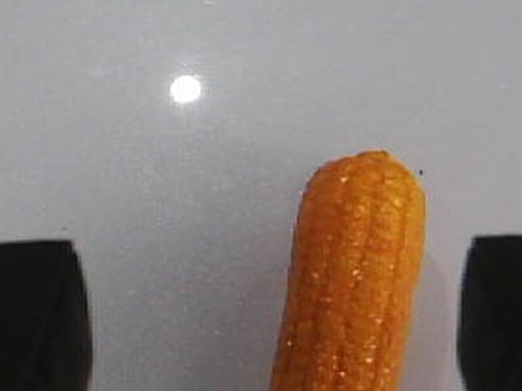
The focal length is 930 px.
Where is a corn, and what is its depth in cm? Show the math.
Pixel: (360, 231)
Edges: (280, 334), (401, 355)
Size in the image = √((401 - 280)² + (355 - 334)²) = 123 px
Actual size ≈ 3.8 cm
Distance from the camera = focal length · actual size / size in the image = 930 · 3.8 / 123 = 28.7 cm
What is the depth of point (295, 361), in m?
0.290
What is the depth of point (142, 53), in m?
0.406
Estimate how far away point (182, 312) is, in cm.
34.3
